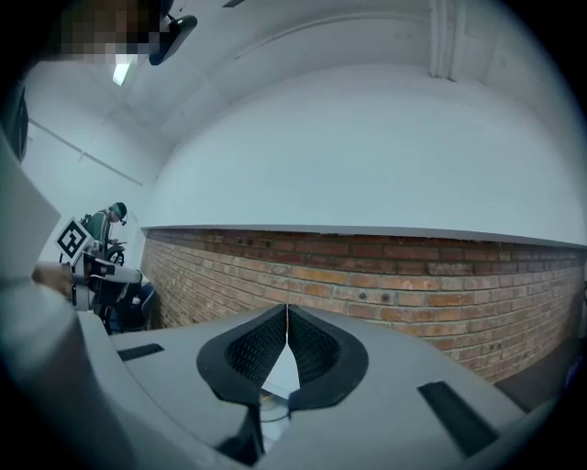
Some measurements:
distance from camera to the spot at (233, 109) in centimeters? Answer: Its depth is about 125.7 cm.
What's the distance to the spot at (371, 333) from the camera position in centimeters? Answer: Maybe 6.2 cm.
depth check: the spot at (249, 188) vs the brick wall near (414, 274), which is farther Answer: It's the spot at (249, 188).
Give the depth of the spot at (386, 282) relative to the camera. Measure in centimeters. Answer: Maybe 44.9 cm.
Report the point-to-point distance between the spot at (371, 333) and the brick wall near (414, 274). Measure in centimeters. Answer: Close to 56.1 cm.
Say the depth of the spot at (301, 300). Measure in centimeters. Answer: About 55.5 cm.
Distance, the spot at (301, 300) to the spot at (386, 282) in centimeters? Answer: Estimated: 35.0 cm.
